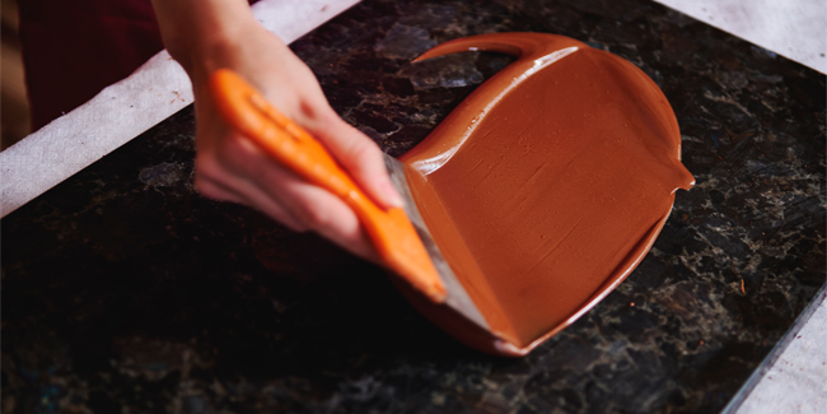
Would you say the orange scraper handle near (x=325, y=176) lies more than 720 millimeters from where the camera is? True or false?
False
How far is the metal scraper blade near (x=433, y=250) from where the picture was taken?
Approx. 594 millimeters
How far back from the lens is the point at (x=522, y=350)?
Approx. 595 millimeters
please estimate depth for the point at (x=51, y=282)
Approx. 631 millimeters
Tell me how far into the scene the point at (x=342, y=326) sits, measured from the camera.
Approx. 615 millimeters
